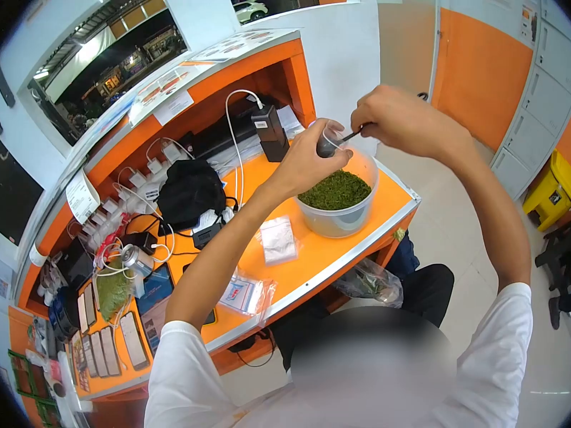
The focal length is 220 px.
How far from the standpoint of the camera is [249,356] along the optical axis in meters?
0.963

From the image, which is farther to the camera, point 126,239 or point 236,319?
point 126,239

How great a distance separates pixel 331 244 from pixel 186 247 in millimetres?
390

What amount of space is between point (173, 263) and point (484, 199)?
660 mm

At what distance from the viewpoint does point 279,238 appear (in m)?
0.486

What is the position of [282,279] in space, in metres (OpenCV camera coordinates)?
(-0.008, 0.137, 0.443)

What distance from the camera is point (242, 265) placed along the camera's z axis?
1.559 feet

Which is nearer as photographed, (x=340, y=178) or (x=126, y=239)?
(x=340, y=178)

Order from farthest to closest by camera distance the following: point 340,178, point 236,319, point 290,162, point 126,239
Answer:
point 126,239
point 340,178
point 236,319
point 290,162

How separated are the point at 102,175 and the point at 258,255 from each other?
1.470 ft

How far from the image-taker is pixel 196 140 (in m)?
1.183

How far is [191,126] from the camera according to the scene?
710 mm

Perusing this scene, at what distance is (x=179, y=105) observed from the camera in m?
0.401

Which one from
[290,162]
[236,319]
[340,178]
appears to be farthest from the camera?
[340,178]

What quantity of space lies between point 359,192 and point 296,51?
1.276 feet

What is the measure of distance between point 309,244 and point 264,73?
665 mm

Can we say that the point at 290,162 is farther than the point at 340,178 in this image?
No

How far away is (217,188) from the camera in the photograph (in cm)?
54.8

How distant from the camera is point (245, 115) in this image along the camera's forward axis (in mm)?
621

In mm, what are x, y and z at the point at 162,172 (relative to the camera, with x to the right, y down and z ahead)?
(-427, -144, 662)

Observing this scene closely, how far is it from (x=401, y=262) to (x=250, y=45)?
97.6 centimetres

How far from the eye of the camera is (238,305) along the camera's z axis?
1.378 ft

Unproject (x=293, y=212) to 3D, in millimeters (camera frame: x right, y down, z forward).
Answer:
(18, -4, 504)
